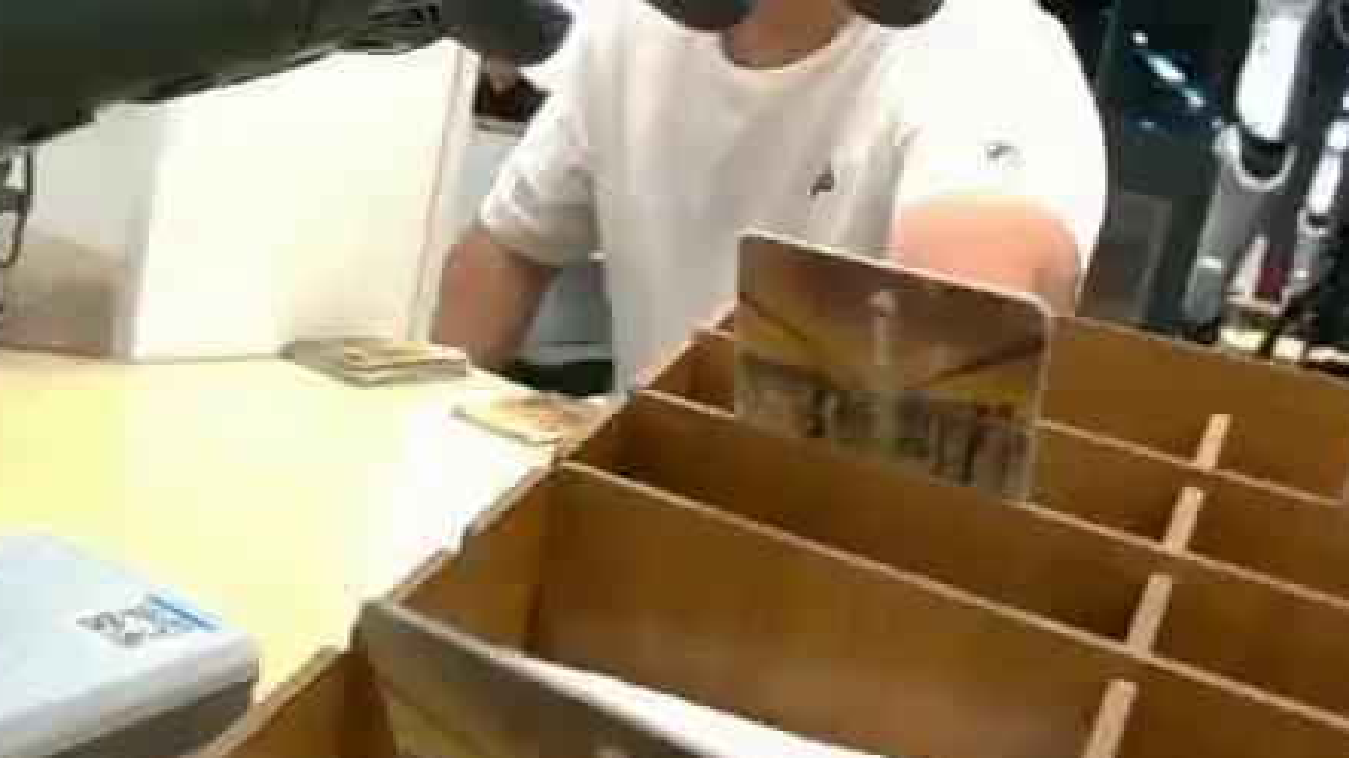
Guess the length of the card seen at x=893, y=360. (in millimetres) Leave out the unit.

51

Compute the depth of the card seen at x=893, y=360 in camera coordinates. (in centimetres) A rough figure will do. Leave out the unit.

22

